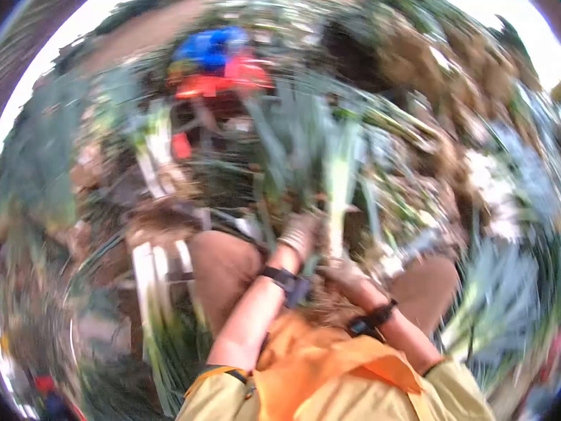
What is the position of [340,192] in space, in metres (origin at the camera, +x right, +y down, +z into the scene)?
(0.157, -0.047, 0.552)

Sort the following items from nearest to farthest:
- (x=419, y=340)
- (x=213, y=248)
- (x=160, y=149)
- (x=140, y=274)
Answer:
(x=419, y=340), (x=213, y=248), (x=140, y=274), (x=160, y=149)

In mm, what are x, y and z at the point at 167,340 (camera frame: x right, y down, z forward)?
(-406, 461, 591)

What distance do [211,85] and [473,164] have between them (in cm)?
144.0

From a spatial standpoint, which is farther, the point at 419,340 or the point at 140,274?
the point at 140,274

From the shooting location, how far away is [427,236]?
0.703m

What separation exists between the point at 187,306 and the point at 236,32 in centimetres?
125.9

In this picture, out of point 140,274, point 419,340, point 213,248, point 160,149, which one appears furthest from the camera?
point 160,149

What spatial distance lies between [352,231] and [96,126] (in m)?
1.678

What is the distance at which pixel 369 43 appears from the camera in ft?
3.265

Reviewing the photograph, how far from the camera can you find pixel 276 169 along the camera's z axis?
0.715m

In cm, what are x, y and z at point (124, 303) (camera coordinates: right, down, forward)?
(-92.0, 53.8, 94.0)

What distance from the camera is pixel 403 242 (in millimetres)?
660

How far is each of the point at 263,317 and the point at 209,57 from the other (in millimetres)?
1115

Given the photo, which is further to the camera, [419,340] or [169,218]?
[169,218]

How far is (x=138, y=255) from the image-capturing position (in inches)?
24.94

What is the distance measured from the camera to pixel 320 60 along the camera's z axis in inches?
44.54

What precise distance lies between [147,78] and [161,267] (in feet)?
5.115

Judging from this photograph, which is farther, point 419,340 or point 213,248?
point 213,248

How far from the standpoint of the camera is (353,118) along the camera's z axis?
0.800 meters

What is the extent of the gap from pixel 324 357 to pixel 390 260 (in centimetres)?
48.0

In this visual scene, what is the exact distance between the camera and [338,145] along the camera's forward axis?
67.7 centimetres

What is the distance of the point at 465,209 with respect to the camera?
0.751m
